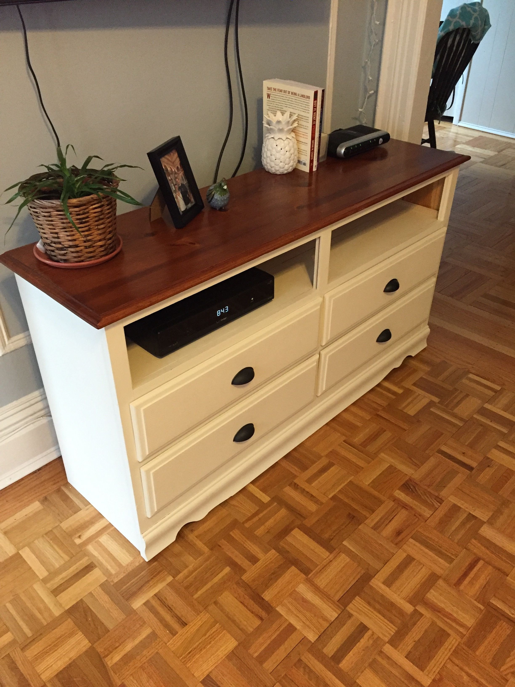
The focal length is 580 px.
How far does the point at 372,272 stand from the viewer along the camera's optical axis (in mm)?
1675

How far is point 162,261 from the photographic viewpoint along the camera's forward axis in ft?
3.98

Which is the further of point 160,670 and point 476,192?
point 476,192

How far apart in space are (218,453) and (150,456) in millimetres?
220

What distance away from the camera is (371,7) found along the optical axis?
1960 millimetres

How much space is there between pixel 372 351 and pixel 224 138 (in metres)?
0.80

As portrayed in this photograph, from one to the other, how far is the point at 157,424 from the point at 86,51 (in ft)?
2.82

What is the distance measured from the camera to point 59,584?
1378mm

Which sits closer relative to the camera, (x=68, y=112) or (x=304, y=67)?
(x=68, y=112)

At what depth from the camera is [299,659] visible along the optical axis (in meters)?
1.23

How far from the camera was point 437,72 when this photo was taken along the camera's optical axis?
3133 mm

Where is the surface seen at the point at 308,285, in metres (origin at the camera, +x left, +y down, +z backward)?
(-0.14, -0.16, -1.54)

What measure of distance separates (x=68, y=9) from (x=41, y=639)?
54.0 inches

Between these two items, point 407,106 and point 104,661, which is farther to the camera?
point 407,106

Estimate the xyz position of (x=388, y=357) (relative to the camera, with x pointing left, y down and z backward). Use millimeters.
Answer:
(-447, 49, -1980)

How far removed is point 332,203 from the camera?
148 cm

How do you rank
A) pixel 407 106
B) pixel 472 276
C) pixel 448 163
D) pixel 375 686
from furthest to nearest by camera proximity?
pixel 472 276
pixel 407 106
pixel 448 163
pixel 375 686

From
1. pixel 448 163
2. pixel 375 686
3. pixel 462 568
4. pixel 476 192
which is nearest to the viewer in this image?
pixel 375 686

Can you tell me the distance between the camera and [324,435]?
1808 millimetres

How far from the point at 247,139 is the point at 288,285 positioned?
55cm

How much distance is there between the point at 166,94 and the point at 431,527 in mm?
1328

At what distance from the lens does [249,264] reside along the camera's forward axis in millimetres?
1274

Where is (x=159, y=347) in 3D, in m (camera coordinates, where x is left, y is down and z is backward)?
(0.21, 0.01, -1.24)
